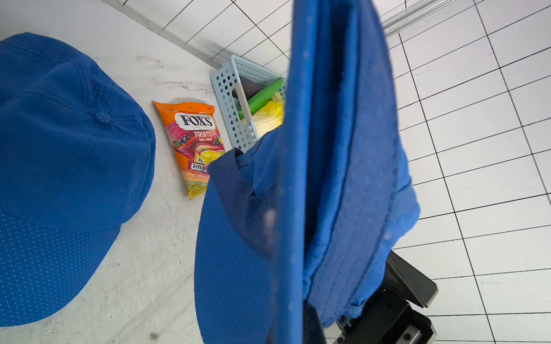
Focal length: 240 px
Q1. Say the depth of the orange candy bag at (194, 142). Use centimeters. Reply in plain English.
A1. Along the camera's viewing axis, the orange candy bag at (194, 142) is 45.5 cm out.

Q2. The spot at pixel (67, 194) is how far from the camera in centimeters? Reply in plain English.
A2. The image puts the spot at pixel (67, 194) at a depth of 23.8 cm.

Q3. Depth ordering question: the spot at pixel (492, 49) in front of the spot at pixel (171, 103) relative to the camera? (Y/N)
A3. N

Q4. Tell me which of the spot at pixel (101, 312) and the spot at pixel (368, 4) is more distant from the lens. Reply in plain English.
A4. In terms of distance to the camera, between the spot at pixel (101, 312) and the spot at pixel (368, 4) the larger belongs to the spot at pixel (101, 312).

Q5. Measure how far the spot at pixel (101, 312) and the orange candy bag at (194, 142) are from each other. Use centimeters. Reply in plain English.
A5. The straight-line distance between the spot at pixel (101, 312) and the orange candy bag at (194, 142) is 27.3 cm.

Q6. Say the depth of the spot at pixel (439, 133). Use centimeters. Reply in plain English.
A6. The estimated depth of the spot at pixel (439, 133) from the camera is 60.4 cm.

